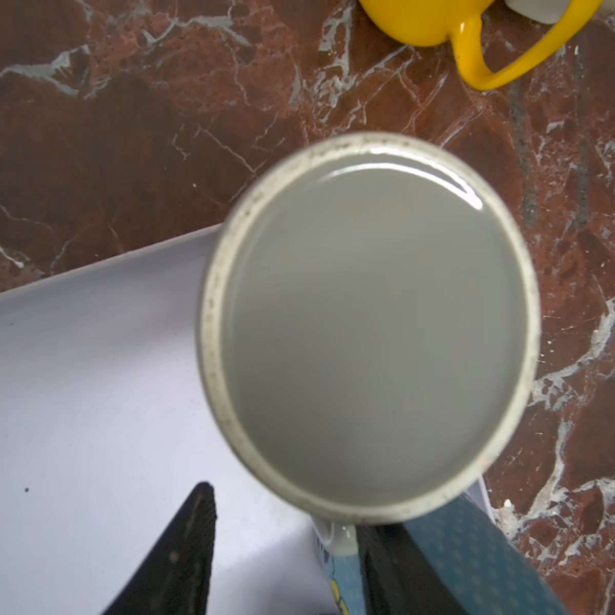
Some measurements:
[request] what's the side-to-side gap from the fingers to the yellow mug
[reply] 7.0 cm to the right
[request] Give the along-axis distance from the fingertip plane to the yellow mug.
[reply] about 15.3 cm
[request] What is the up/down distance the TCP must travel in the tool frame to align with the yellow mug?
[reply] 13.0 cm up
